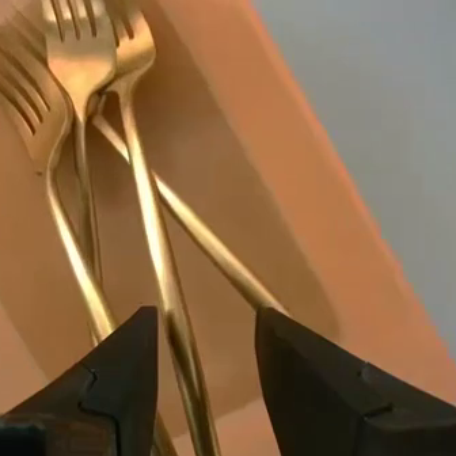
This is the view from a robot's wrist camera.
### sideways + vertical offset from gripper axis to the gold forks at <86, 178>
left 37 mm, up 27 mm

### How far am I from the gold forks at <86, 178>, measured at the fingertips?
67 mm

